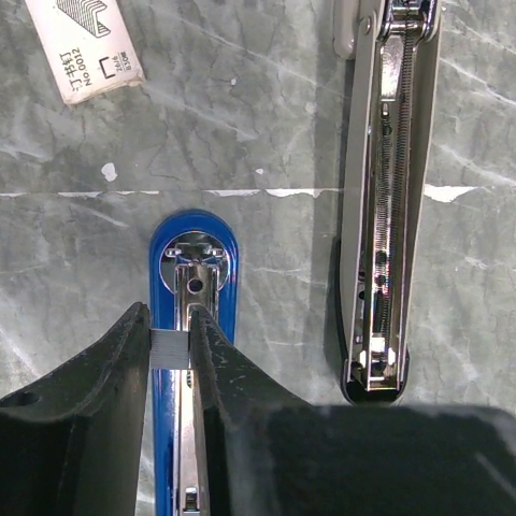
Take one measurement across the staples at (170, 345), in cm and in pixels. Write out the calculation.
Physical size ≈ 1.4 cm
Edge pixels: (170, 330), (170, 369)
Size in the image = 369 - 330 = 39 px
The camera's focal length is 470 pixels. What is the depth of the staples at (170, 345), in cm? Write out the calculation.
Depth = focal length * physical size / size in the image = 470 * 1.4 / 39 = 16.9 cm
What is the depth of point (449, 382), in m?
0.214
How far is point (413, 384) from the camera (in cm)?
21.4
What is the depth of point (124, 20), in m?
0.161
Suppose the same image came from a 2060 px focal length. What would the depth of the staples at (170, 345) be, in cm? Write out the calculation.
Depth = focal length * physical size / size in the image = 2060 * 1.4 / 39 = 73.9 cm
